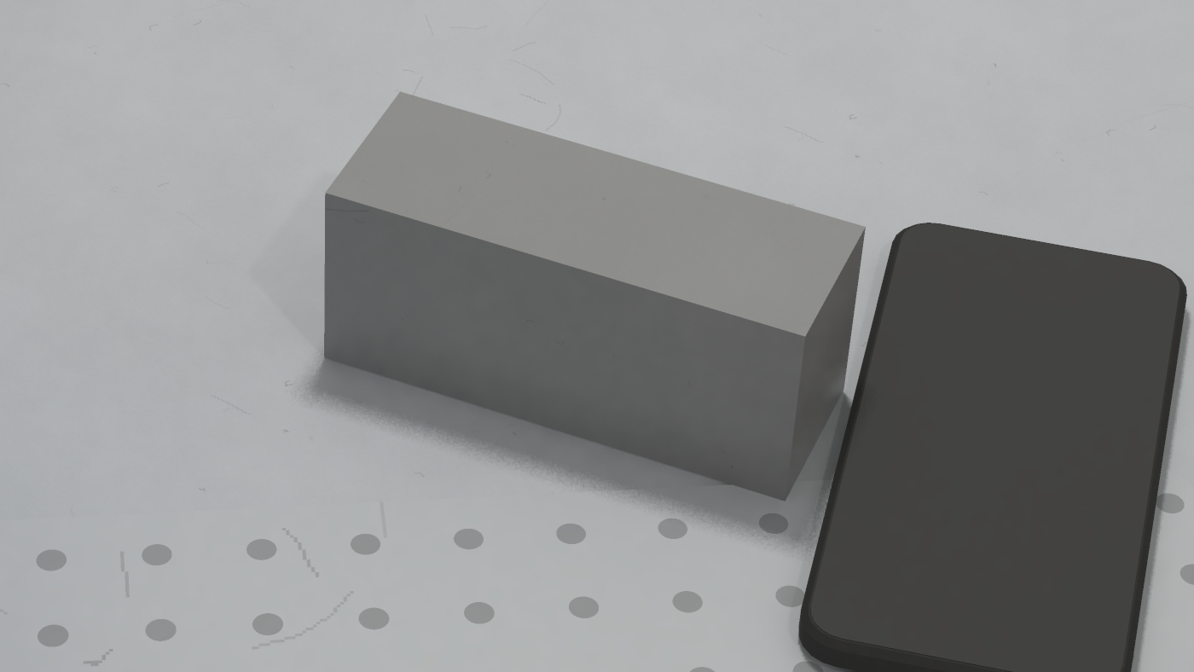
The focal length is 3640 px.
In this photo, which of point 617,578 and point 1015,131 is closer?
point 617,578

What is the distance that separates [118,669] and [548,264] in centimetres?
12.7

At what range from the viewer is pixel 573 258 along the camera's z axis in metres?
0.79

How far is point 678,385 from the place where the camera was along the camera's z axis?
796 mm

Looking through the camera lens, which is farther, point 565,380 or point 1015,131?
point 1015,131

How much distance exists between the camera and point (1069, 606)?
30.47 inches

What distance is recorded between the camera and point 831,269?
791mm

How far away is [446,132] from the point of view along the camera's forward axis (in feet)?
2.69

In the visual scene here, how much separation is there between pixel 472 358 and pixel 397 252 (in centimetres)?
3.1

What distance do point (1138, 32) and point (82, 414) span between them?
30.3 centimetres

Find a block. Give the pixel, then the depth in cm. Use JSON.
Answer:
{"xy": [590, 292], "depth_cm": 78.9}

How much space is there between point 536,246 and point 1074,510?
13.1 cm

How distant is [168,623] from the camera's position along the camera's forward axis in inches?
30.21

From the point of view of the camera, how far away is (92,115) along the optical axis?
89.6 cm

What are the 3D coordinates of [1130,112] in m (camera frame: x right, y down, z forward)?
(0.135, -0.056, 0.919)

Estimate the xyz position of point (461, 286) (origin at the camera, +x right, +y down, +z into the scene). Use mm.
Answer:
(-30, -11, 802)

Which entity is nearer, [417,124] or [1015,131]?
[417,124]

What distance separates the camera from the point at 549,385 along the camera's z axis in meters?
0.81
